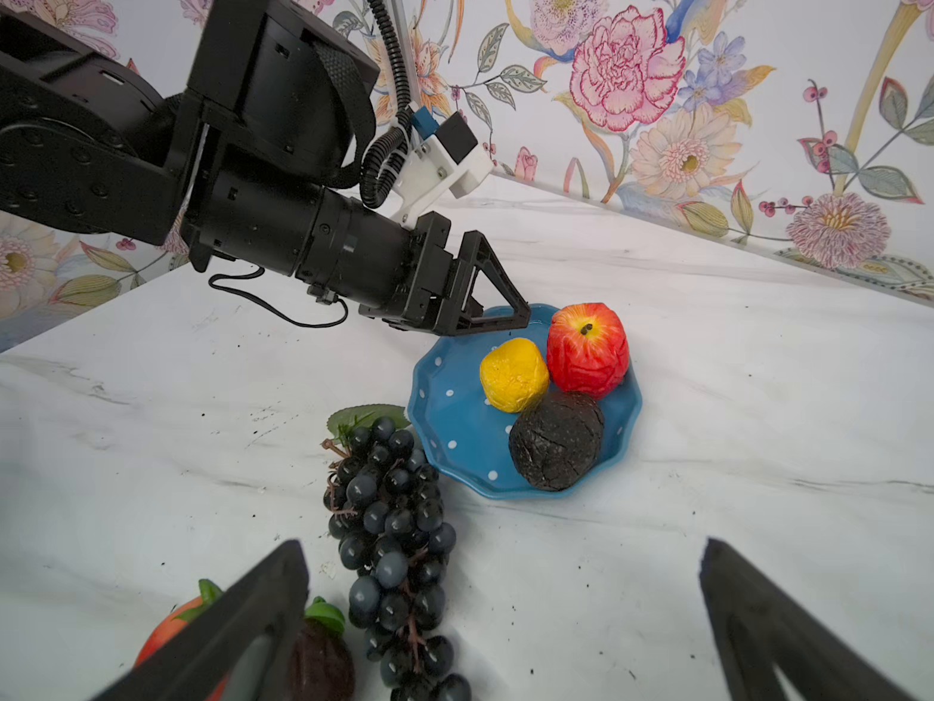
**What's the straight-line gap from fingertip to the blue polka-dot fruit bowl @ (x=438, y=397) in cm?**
Looks like 27.2 cm.

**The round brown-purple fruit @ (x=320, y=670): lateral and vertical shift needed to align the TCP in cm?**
Move the gripper 9.3 cm left and 14.1 cm down.

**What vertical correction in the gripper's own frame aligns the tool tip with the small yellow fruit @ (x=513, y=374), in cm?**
The TCP, moving up or down in the end effector's frame to center on the small yellow fruit @ (x=513, y=374), needs to go 7.2 cm down.

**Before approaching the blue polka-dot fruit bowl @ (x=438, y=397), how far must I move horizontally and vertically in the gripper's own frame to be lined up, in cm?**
The sideways and vertical offset from the gripper's axis to the blue polka-dot fruit bowl @ (x=438, y=397) is 6.0 cm left and 11.4 cm down.

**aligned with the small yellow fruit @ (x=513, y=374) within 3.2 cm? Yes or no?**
No

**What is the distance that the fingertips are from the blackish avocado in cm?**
Estimated at 17.1 cm.

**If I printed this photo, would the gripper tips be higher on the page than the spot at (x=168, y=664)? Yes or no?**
Yes.

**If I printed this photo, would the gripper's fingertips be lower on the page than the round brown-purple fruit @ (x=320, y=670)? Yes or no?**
No.

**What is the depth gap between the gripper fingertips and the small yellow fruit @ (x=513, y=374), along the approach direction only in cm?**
About 20.8 cm along the axis.

